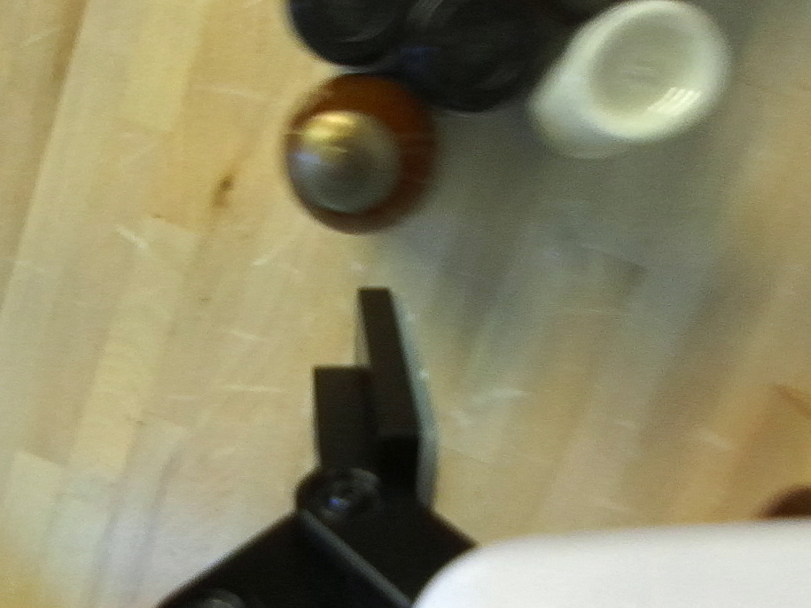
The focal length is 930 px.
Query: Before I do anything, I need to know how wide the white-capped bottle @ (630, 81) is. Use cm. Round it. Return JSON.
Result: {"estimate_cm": 4}
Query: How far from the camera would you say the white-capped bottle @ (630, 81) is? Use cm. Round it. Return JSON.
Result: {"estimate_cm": 28}
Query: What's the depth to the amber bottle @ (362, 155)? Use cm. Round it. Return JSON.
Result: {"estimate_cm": 28}
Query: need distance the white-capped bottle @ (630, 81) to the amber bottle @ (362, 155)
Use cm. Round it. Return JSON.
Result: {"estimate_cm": 9}
